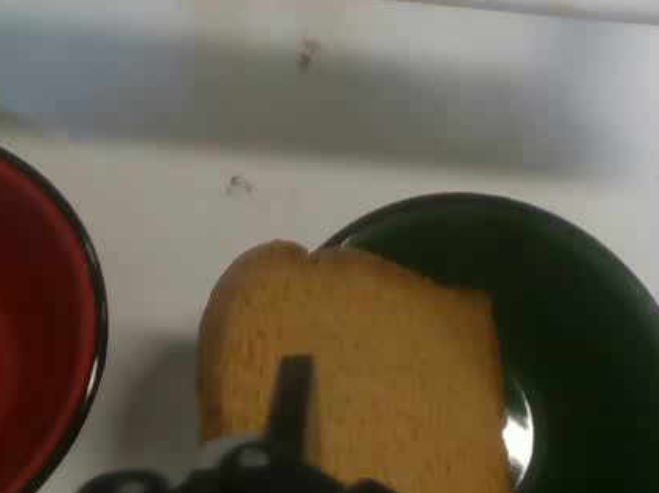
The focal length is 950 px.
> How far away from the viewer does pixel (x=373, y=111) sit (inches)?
16.9 inches
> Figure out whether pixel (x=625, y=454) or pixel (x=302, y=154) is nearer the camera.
pixel (x=625, y=454)
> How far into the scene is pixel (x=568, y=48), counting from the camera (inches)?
17.7 inches
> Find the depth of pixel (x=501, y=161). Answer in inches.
16.8 inches
